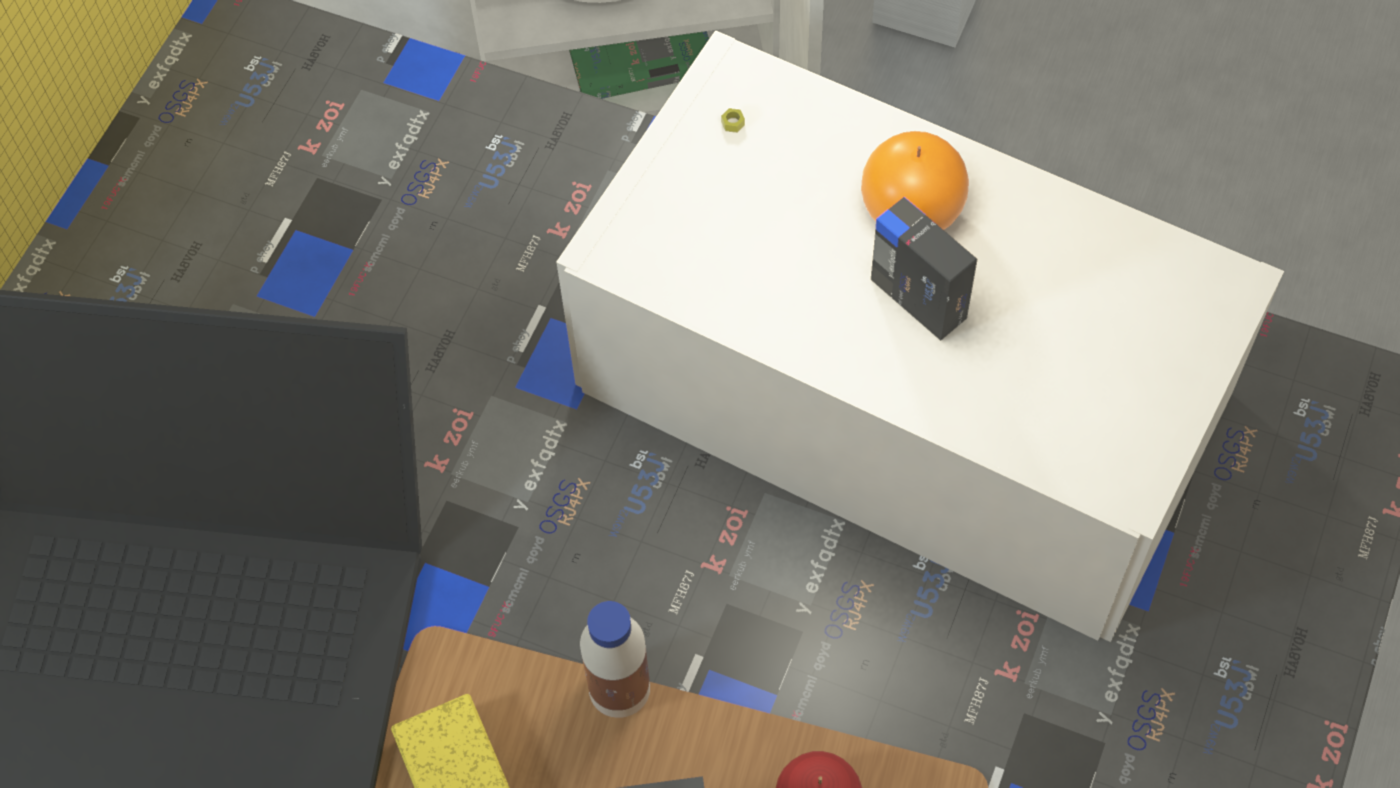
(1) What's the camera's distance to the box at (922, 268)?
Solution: 1.41 meters.
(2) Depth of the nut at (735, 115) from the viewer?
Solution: 1.56 meters.
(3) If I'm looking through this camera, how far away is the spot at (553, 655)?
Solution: 1.55 meters.
